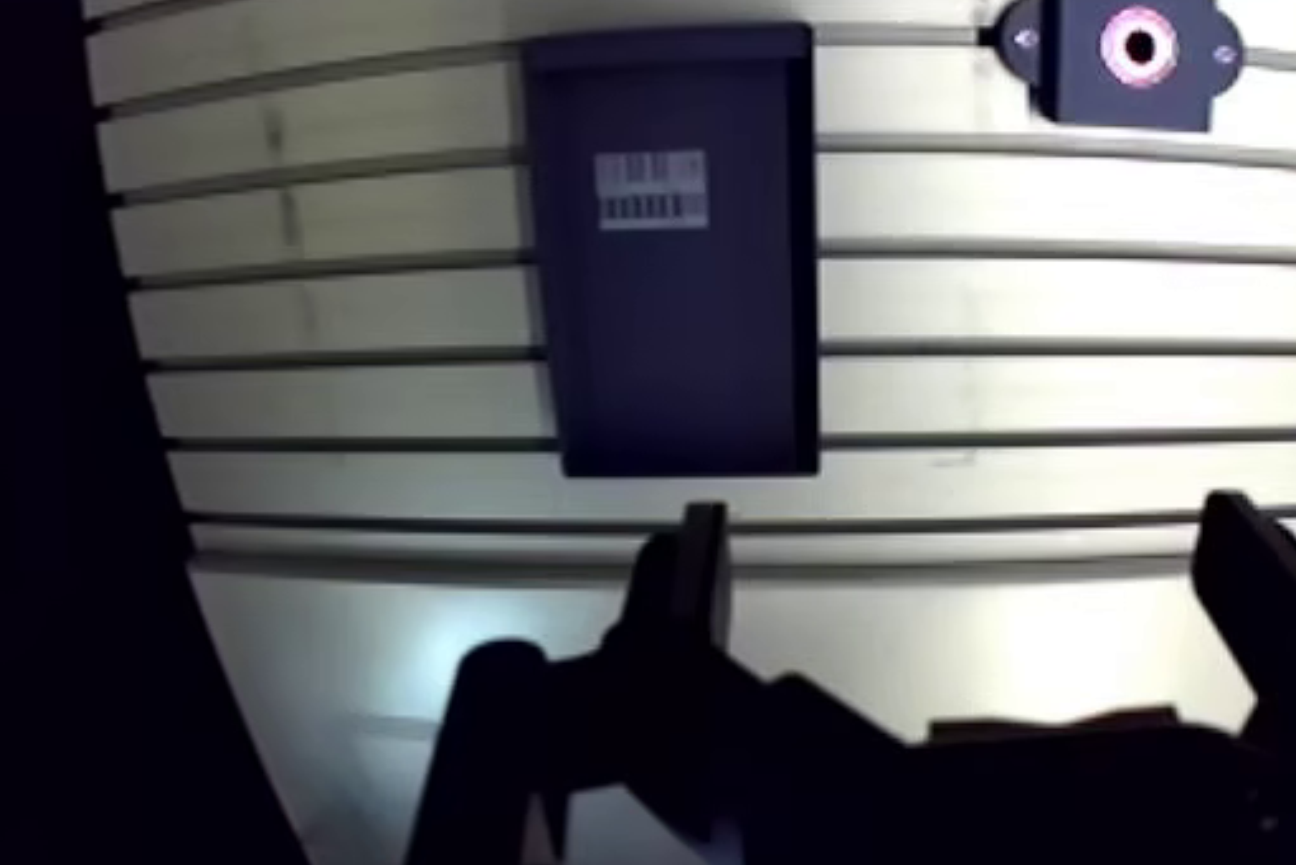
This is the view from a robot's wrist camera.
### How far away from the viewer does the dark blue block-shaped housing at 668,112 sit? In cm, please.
41.9cm.

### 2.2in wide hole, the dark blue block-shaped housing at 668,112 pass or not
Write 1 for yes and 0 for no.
0

